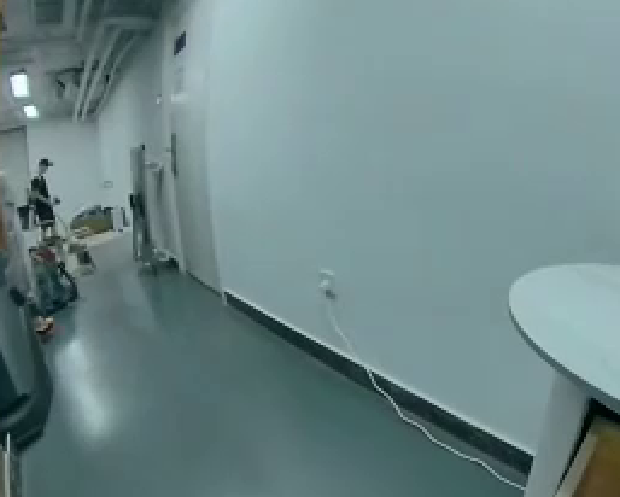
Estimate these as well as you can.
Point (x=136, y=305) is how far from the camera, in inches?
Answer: Roughly 112.8 in.
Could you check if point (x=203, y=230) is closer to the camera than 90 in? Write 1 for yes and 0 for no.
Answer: 0
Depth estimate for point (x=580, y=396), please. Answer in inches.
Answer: About 11.9 in.
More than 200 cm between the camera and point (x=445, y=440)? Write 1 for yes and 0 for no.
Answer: 0
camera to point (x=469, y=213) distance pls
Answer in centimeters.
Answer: The depth is 95.4 cm.
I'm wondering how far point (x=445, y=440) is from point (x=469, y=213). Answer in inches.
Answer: Just about 31.7 in.
